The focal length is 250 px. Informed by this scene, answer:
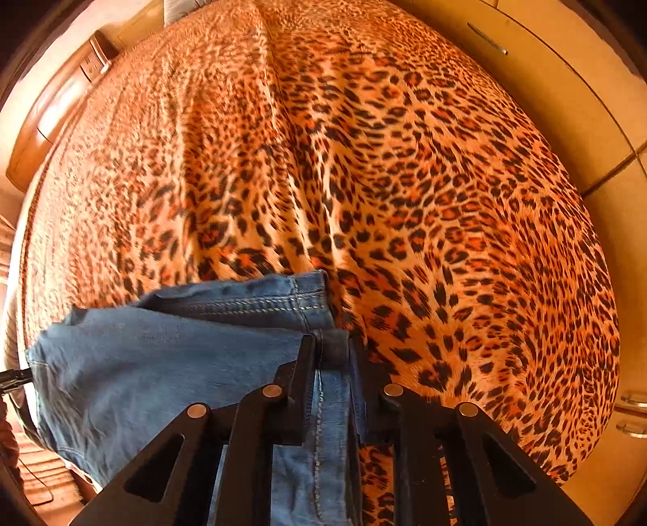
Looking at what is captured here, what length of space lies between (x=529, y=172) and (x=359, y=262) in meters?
0.170

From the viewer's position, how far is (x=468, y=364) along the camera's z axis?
0.407ft

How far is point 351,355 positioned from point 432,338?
2.34 inches

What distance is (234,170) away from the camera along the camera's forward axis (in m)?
0.169

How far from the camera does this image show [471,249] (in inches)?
5.40

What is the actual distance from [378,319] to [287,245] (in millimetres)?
71

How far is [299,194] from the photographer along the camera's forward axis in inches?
5.99

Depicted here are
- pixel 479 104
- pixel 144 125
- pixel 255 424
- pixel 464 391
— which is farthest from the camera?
pixel 144 125

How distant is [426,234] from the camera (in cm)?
14.5

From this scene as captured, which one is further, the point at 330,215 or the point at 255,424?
the point at 330,215

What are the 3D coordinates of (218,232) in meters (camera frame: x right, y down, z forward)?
(-0.077, -0.032, 0.161)

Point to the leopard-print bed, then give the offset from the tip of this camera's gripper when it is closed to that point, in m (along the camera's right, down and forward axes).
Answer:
[364, 182], offset (0.022, -0.099, 0.027)

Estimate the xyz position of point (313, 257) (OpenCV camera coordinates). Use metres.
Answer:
(-0.009, -0.012, 0.145)

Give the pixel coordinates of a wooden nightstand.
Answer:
(60, 101)

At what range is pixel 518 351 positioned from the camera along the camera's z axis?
0.392 ft

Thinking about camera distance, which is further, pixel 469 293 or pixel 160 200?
pixel 160 200

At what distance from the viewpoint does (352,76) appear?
179mm

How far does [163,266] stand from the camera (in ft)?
0.545

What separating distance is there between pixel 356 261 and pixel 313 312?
0.040 meters
